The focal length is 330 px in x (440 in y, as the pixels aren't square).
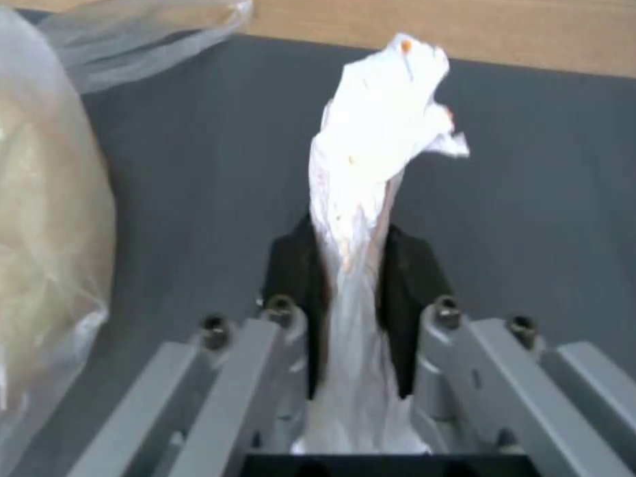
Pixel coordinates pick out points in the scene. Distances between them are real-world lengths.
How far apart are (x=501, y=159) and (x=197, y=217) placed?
0.13 metres

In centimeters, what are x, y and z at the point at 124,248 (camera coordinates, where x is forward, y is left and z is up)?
(11.1, 6.5, -0.2)

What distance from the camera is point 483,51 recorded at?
169 mm

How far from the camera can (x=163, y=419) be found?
0.06 meters

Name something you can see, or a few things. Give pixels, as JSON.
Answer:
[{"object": "knotted bag", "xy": [36, 231]}, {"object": "crumpled white tissue", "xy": [377, 148]}]

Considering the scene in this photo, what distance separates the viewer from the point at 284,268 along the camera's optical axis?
0.313ft

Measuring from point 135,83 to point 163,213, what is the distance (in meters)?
0.05

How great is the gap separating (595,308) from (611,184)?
0.05 metres

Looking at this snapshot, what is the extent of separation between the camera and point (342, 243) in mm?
102

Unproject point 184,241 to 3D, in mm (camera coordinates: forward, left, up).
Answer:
(114, 46, -1)

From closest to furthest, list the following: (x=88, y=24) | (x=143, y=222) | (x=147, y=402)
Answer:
(x=147, y=402) < (x=143, y=222) < (x=88, y=24)

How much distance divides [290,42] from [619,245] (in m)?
0.16

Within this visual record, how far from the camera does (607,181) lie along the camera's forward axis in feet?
0.51

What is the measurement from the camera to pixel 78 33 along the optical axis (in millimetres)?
132

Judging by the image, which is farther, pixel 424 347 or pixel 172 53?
pixel 172 53

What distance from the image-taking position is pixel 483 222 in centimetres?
13.6

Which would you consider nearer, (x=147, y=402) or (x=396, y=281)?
(x=147, y=402)

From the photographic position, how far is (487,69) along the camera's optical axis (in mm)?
164
